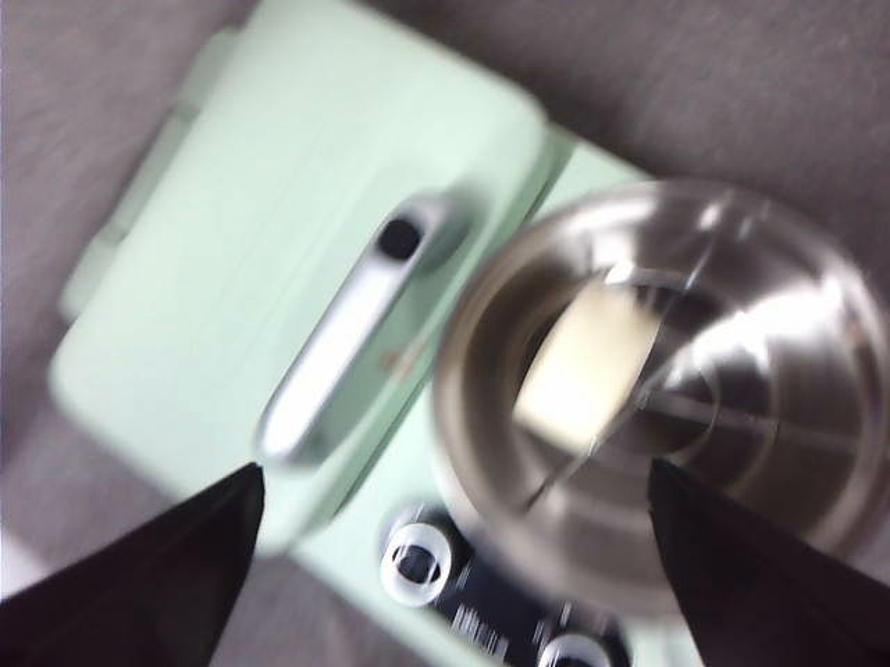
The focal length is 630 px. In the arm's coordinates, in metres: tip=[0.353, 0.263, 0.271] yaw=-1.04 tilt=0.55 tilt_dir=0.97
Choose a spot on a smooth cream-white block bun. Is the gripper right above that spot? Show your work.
Smooth cream-white block bun: pixel (586, 363)
Where the gripper would land: (537, 447)
Offset right in the picture ≈ 0.020 m
Offset up in the picture ≈ 0.031 m
Picture right, in the arm's axes = (cos(yaw), sin(yaw)) = (cos(-1.04), sin(-1.04)) = (0.506, -0.862)
Picture up, in the arm's axes = (-sin(yaw), cos(yaw)) = (0.862, 0.506)
Move = offset right * picture right + offset up * picture up = 0.020 * (0.506, -0.862) + 0.031 * (0.862, 0.506) = (0.037, -0.002) m
Target = tip + move = (0.353, 0.263) + (0.037, -0.002) = (0.390, 0.261) m
Distance to move = sqrt(0.037^2 + (-0.002)^2) = 0.037 m
Lined up (within 0.02 m)? 0.037 >= 0.02, so no
